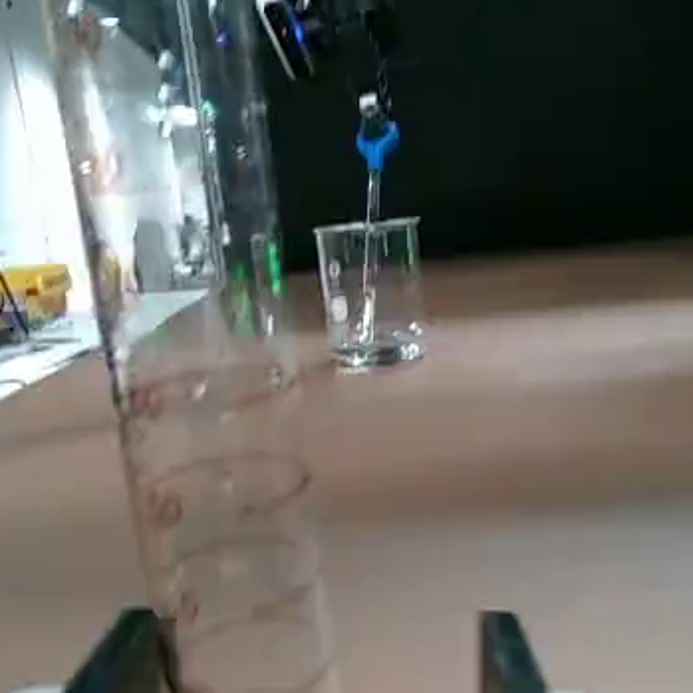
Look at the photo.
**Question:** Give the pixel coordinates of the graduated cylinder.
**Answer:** (231,554)

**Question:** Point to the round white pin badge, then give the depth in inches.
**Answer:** I can't answer that: there isn't a round white pin badge in the photo.

